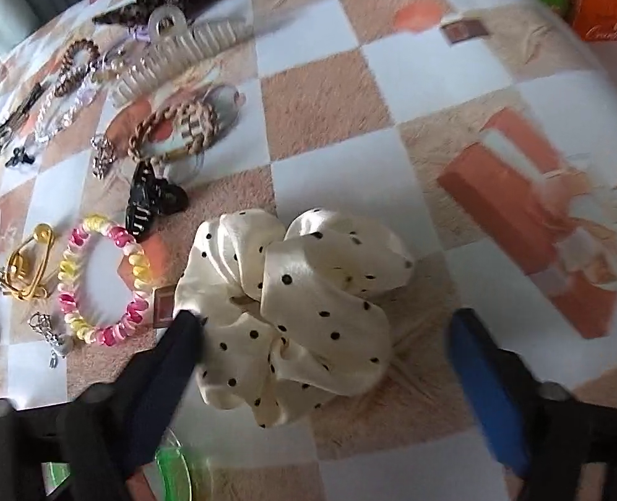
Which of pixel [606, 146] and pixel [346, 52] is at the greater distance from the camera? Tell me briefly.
Seen from the camera, of pixel [606, 146] and pixel [346, 52] the further one is pixel [346, 52].

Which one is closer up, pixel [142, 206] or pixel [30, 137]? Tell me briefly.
From the camera's viewpoint, the closer of pixel [142, 206] and pixel [30, 137] is pixel [142, 206].

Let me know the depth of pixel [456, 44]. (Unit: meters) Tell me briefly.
Measured from the camera, pixel [456, 44] is 0.17 m away.

